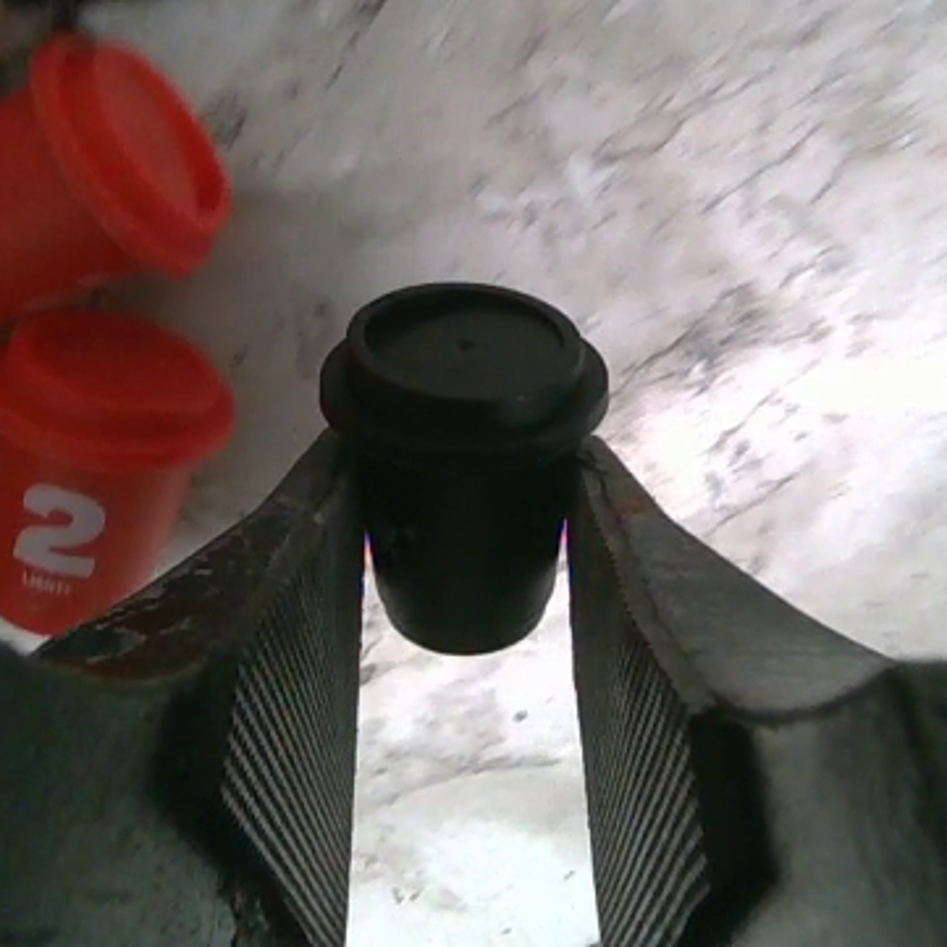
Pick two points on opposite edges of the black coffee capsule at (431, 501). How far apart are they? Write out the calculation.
True size ≈ 5.0 cm
Endpoints: (395, 625), (494, 287)
Size in the image = √((494 - 395)² + (625 - 287)²) = 352 px
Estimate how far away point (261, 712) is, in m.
0.074
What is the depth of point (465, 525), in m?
0.127
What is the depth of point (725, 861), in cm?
6.4
